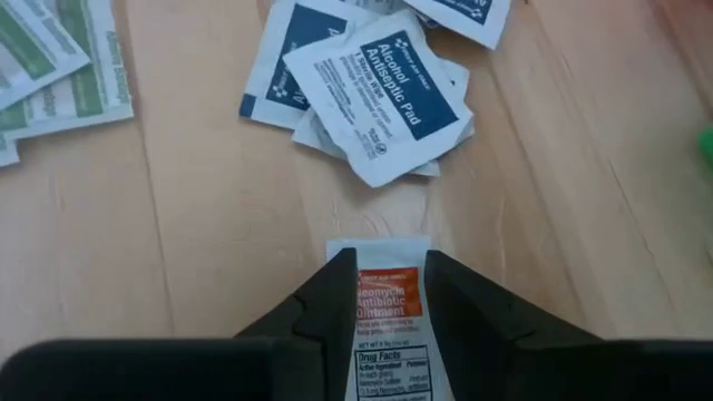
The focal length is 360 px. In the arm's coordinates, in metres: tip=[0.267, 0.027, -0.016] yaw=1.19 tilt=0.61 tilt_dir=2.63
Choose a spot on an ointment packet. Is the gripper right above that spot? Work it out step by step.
Ointment packet: pixel (379, 306)
Spot straight below the gripper: (390, 261)
Error right in the picture ≈ -0.003 m
Error up in the picture ≈ -0.013 m
Picture right, in the arm's axes = (cos(yaw), sin(yaw)) = (cos(1.19), sin(1.19)) = (0.372, 0.928)
Picture up, in the arm's axes = (-sin(yaw), cos(yaw)) = (-0.928, 0.372)
Move = error right × picture right + error up × picture up = -0.003 × (0.372, 0.928) + (-0.013) × (-0.928, 0.372) = (0.011, -0.008) m
New position = tip + move = (0.267, 0.027) + (0.011, -0.008) = (0.278, 0.019) m
Distance to move = √(0.011² + (-0.008)²) = 0.014 m
Lined up (within 0.02 m)? 0.014 < 0.02, so yes
